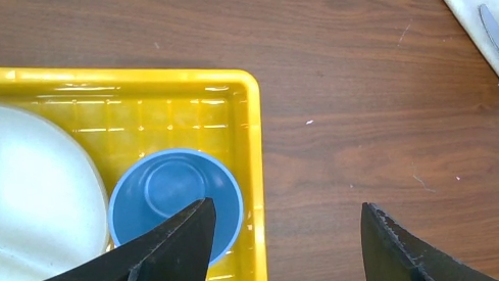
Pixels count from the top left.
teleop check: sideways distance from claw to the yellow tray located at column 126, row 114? 0.162 meters left
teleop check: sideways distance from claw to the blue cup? 0.112 meters left
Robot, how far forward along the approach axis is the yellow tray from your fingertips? 0.187 meters
